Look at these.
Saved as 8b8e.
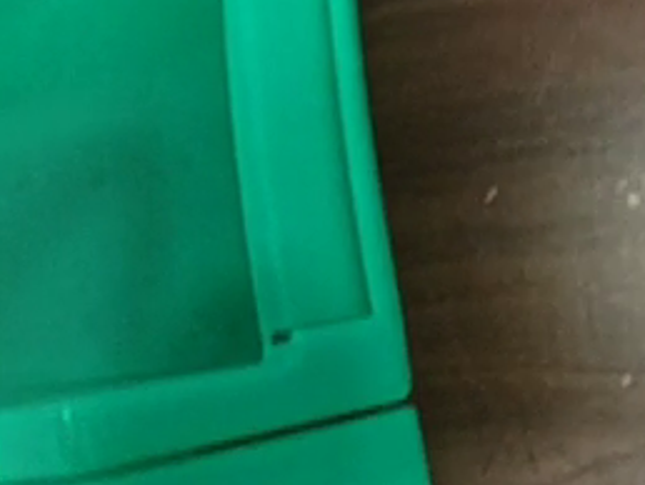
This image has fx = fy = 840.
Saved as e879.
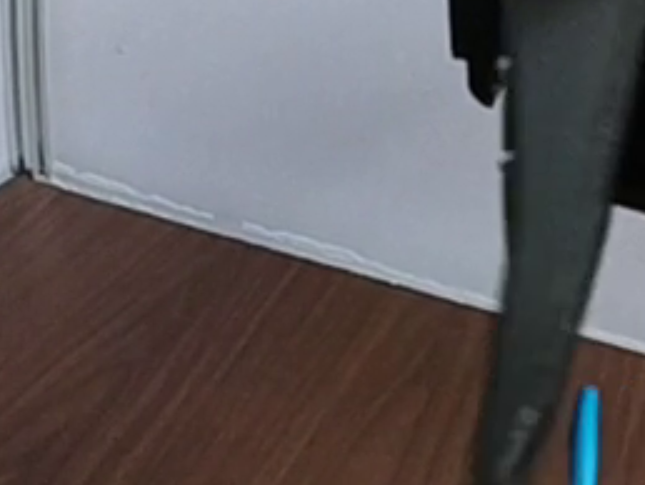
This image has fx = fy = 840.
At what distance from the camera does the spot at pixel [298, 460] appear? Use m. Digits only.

0.478

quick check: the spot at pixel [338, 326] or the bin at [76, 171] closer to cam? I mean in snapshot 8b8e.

spot at pixel [338, 326]

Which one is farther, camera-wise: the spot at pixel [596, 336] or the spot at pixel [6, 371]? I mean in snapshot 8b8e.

spot at pixel [6, 371]

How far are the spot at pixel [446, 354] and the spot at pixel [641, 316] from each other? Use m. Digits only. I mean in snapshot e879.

0.161

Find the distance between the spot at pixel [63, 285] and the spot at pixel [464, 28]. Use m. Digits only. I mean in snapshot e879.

0.519

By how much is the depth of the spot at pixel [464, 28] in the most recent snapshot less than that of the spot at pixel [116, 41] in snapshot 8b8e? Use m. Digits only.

0.050

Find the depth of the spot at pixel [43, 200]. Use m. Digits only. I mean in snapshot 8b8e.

0.199

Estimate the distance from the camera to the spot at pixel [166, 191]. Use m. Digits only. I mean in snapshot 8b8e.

0.192

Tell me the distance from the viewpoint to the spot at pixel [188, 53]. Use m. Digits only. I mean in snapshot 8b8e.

0.193

